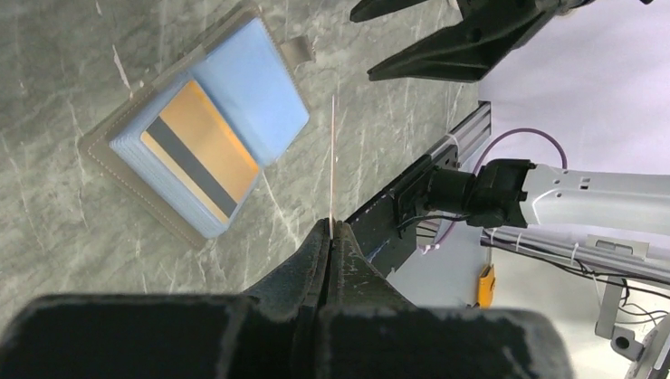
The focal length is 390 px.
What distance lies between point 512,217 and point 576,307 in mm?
718

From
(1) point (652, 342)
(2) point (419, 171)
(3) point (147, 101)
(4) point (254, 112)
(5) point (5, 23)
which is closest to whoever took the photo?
(5) point (5, 23)

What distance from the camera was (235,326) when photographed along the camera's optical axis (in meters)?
0.035

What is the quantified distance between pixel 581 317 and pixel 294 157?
39.69 inches

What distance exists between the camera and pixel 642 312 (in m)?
0.755

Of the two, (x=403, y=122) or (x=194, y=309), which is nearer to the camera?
(x=194, y=309)

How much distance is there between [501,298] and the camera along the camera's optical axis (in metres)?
1.085

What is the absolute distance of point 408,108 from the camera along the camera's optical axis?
1.668 feet

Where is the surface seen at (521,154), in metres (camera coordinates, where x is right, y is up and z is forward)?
(0.378, 0.072, 0.770)

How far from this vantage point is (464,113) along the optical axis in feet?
2.187

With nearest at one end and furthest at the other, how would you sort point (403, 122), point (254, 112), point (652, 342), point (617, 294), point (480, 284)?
1. point (254, 112)
2. point (403, 122)
3. point (652, 342)
4. point (617, 294)
5. point (480, 284)

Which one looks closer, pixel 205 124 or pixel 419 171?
pixel 205 124

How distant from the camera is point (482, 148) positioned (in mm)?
768

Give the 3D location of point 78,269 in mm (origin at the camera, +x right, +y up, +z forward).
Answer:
(-149, -46, 232)

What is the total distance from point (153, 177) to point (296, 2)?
19.0 centimetres

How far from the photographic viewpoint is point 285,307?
0.072 m

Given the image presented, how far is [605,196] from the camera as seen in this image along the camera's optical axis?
409mm

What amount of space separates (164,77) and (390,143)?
0.297 m

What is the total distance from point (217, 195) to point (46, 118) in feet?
0.340

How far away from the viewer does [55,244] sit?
221 mm

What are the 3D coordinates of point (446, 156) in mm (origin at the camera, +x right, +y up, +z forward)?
(177, 52, 609)

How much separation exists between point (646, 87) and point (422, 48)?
1.885ft

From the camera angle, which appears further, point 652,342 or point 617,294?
point 617,294
